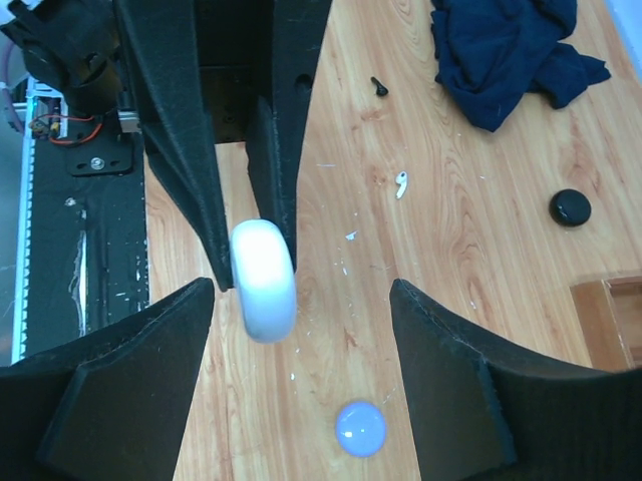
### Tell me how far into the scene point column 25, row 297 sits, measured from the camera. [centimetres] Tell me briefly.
The camera sees point column 25, row 297 at a depth of 39.0 centimetres.

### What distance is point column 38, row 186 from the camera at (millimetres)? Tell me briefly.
Point column 38, row 186 appears at a camera distance of 424 millimetres.

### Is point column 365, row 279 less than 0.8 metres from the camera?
Yes

